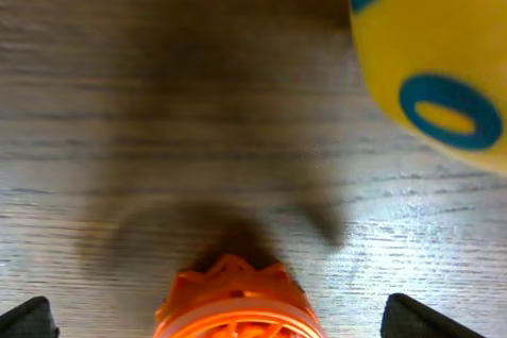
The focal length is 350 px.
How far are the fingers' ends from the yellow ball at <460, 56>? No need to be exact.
approx. 8 centimeters
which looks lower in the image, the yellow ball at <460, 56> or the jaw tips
the jaw tips
